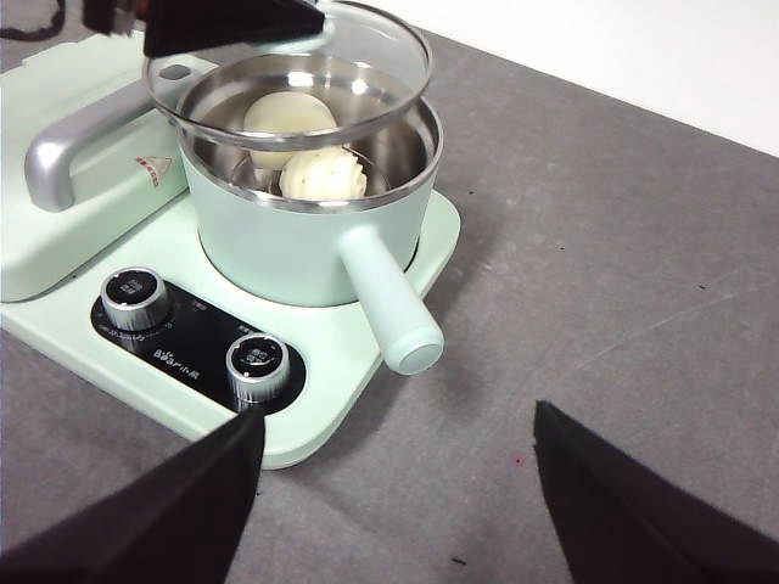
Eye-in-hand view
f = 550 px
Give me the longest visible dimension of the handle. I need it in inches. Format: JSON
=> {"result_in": 3.4}
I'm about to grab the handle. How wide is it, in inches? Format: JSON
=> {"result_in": 1.1}
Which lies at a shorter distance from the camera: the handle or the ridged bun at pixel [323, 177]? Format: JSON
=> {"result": "handle"}
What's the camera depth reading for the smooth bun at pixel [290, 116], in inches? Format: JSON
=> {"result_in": 14.0}
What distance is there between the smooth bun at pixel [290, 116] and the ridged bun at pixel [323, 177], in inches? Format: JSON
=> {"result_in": 2.2}
